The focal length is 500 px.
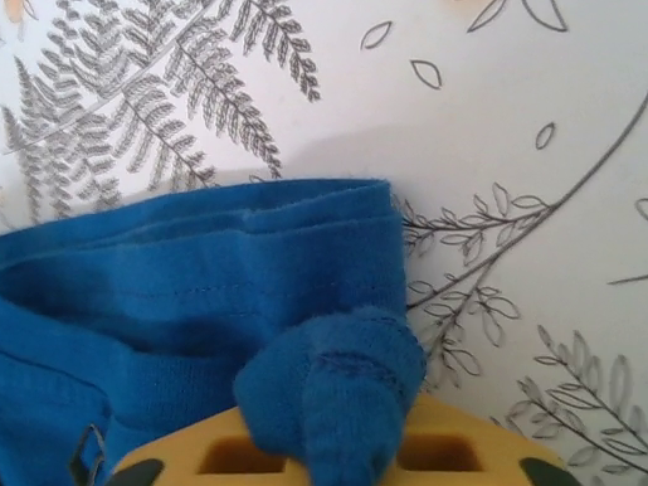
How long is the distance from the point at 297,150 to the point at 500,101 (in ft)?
0.13

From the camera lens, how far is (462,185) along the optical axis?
3.16 inches

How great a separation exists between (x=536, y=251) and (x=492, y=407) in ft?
0.09

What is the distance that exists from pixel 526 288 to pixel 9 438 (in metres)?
0.15

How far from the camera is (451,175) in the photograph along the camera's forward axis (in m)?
0.08

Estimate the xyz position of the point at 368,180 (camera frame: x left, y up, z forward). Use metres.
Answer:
(-0.008, 0.011, 0.090)

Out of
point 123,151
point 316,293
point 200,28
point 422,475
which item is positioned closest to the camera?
point 422,475

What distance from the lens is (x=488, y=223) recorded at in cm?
7.8

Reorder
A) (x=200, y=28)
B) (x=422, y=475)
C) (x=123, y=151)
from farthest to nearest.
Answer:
1. (x=123, y=151)
2. (x=200, y=28)
3. (x=422, y=475)

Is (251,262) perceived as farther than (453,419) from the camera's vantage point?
Yes

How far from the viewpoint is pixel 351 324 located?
72 millimetres

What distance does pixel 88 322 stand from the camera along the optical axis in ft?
0.43

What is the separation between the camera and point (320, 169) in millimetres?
97

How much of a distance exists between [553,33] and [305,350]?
0.191 feet

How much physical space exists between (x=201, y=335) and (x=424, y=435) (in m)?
0.06

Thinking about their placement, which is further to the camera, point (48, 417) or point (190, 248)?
point (48, 417)

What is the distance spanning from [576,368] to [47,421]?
0.14m

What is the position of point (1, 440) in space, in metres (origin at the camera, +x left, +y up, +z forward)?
(0.094, -0.058, 0.149)

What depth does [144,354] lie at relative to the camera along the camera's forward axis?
11.3cm

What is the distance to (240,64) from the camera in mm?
106

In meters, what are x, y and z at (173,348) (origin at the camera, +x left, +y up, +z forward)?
(0.035, -0.024, 0.115)

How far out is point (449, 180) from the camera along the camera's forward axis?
0.08 m

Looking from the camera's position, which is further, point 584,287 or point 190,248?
point 190,248
